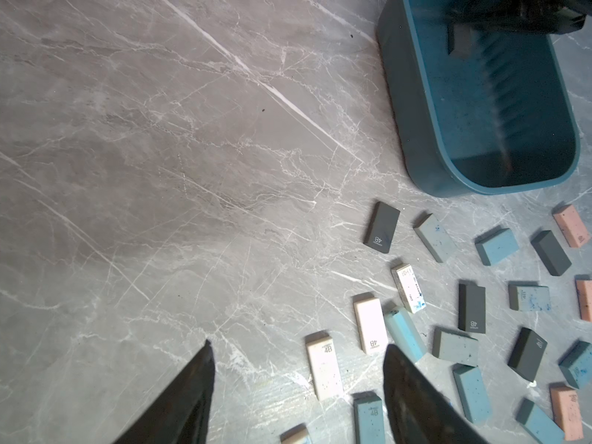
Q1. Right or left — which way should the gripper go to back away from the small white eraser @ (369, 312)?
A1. left

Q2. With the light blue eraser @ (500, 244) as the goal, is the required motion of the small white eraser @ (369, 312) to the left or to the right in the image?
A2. right

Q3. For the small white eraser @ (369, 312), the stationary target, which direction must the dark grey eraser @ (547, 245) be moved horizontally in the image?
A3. left

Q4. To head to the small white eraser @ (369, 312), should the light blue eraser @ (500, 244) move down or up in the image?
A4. down

